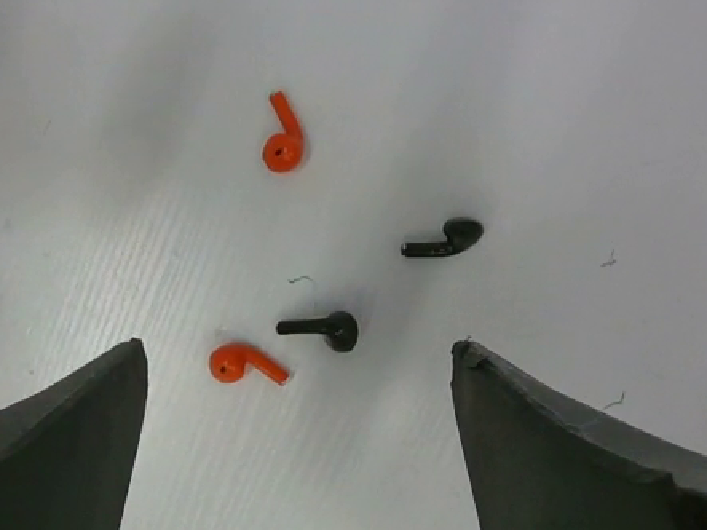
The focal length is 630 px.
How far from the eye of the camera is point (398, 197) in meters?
0.25

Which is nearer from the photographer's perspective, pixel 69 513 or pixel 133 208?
pixel 69 513

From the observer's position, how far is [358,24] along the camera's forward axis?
0.828 ft

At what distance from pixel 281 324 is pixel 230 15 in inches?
4.98

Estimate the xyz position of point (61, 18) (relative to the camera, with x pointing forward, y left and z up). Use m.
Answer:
(0.247, 0.119, 0.101)

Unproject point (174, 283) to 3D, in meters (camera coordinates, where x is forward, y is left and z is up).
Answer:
(0.251, 0.074, -0.008)

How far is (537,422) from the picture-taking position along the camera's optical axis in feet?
0.32

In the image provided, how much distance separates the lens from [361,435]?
0.838ft

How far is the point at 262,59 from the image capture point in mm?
251

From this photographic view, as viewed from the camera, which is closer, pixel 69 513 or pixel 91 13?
pixel 69 513

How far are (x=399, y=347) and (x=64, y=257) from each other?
143mm

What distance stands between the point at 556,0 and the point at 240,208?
0.15m

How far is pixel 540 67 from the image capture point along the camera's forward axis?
0.26 meters

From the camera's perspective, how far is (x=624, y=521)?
0.07 meters

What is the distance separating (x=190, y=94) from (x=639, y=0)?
0.599 ft

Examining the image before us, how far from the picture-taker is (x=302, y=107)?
252 mm

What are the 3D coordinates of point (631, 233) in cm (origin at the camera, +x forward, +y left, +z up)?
(25.9, -11.1, 1.2)

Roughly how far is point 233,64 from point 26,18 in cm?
8.8

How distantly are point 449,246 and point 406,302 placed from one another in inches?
1.11

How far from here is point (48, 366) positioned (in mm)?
250
